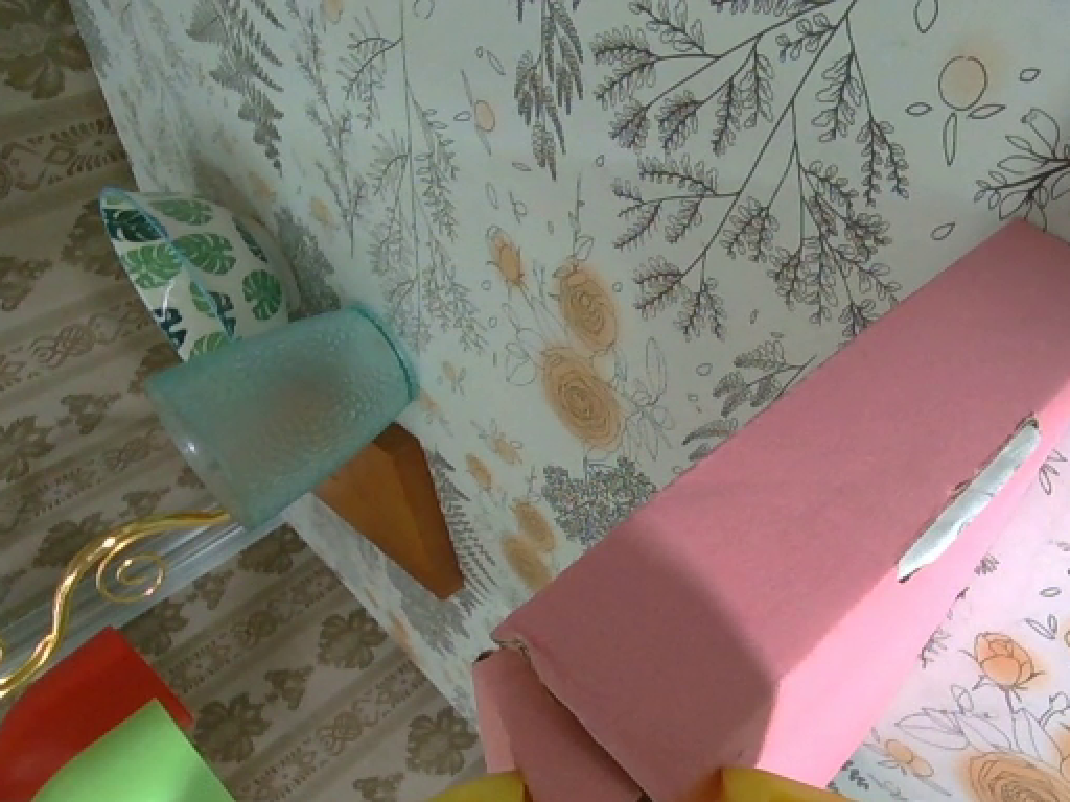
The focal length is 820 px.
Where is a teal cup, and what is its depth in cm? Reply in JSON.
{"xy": [266, 412], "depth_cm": 33.3}
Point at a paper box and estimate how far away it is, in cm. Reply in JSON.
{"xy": [745, 625], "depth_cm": 9.7}
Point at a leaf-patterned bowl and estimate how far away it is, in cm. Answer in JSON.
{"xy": [210, 272], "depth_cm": 37.2}
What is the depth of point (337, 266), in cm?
38.1
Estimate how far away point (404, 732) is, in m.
0.792
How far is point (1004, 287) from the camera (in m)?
0.140
